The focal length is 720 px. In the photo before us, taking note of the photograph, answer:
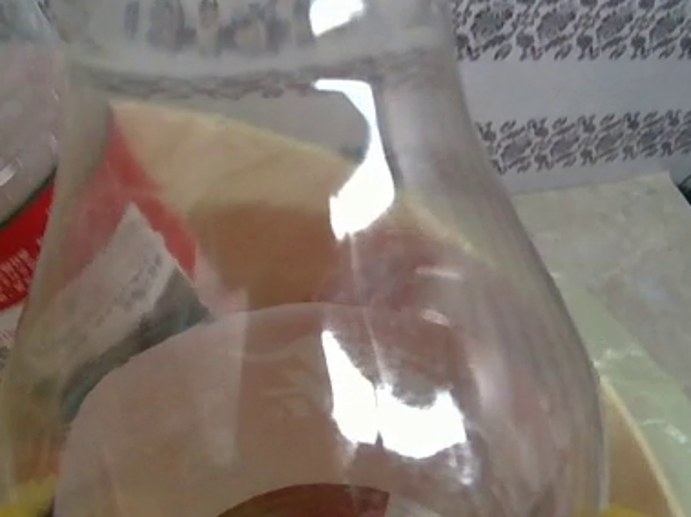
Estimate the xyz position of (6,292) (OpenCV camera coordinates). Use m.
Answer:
(-0.064, 0.006, 0.132)

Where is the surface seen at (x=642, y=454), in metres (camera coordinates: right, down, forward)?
(0.072, 0.048, 0.178)

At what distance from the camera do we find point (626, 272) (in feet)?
2.280

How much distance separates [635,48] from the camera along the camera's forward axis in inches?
22.32

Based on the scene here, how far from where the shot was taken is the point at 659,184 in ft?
2.626

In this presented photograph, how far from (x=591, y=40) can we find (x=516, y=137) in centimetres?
10.1

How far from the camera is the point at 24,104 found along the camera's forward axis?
12.0 centimetres

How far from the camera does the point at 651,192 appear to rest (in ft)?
2.577

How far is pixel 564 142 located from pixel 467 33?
0.734 feet

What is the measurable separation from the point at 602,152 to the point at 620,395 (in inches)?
22.21

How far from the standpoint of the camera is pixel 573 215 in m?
0.713

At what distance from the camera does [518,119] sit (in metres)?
0.587

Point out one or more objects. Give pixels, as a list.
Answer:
- clear bottle [314, 368]

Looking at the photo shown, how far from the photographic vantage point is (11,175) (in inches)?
4.75
